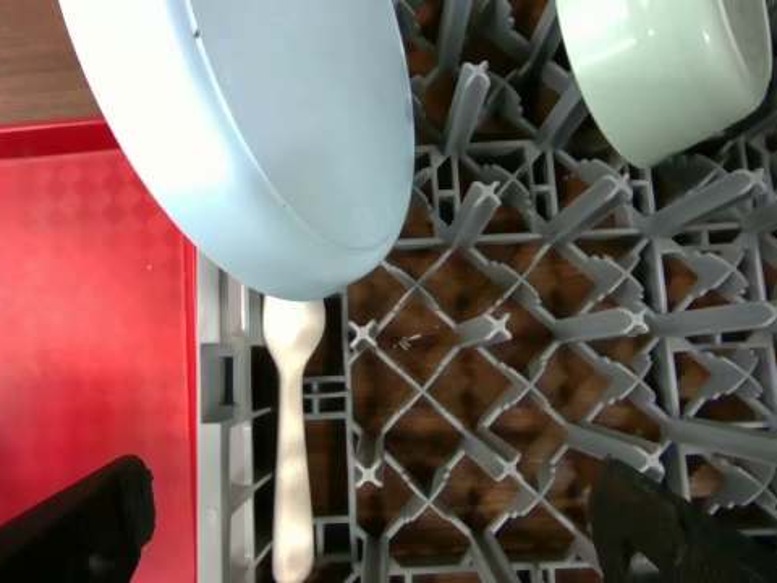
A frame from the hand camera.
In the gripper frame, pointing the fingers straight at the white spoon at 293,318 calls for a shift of 36 mm to the left and 43 mm down.
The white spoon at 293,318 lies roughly 157 mm from the fingertips.
